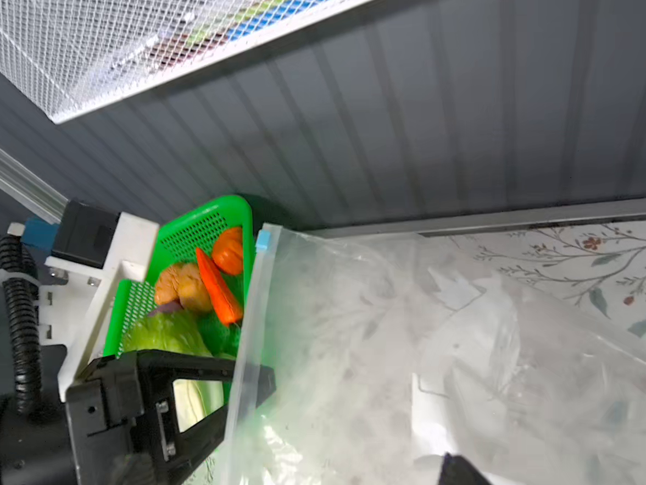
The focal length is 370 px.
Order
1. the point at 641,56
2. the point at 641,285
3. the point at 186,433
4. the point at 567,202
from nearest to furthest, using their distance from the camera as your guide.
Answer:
the point at 186,433, the point at 641,56, the point at 641,285, the point at 567,202

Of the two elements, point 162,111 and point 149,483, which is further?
point 162,111

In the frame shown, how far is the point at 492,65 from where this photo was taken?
0.38 meters

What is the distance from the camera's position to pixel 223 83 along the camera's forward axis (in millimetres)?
448

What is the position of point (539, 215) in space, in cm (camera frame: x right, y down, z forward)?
(27.1, -3.1, 49.3)

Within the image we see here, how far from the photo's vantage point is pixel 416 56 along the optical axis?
1.251 feet

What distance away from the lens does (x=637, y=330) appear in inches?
14.96

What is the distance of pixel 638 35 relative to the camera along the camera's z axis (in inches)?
13.23

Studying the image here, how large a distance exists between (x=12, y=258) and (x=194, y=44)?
0.633 feet

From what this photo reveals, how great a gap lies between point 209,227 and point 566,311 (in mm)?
525

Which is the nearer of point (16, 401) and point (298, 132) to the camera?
point (16, 401)

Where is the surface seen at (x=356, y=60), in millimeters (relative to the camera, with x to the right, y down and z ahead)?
(32, -175, 397)

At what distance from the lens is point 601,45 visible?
347mm

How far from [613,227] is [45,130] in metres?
0.81

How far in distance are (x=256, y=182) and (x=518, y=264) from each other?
380mm

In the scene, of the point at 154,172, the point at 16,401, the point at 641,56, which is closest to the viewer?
the point at 16,401

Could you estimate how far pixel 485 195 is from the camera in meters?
0.52

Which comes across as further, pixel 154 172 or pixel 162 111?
pixel 154 172

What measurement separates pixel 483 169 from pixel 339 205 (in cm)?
21.0

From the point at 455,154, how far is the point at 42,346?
1.468 ft

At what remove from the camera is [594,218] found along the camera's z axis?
0.46m

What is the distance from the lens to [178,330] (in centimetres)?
49.8

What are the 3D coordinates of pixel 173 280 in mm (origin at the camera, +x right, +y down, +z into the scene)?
(-258, 62, 615)
